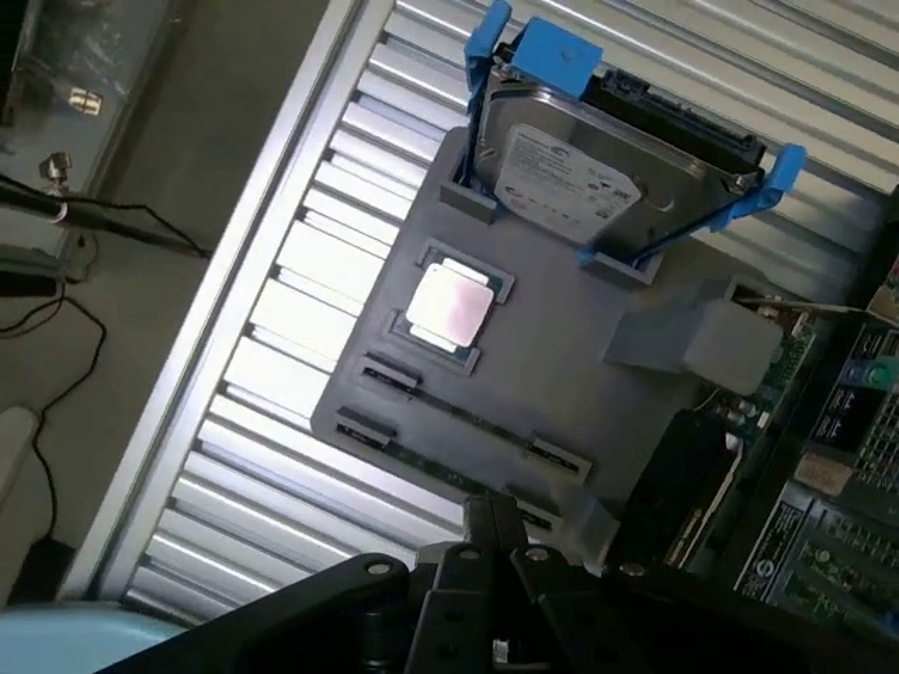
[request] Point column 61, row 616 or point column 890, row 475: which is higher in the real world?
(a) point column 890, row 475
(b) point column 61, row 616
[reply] a
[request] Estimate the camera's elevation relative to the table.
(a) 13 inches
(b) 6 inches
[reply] a
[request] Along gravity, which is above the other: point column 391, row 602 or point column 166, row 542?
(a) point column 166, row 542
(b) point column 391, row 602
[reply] b
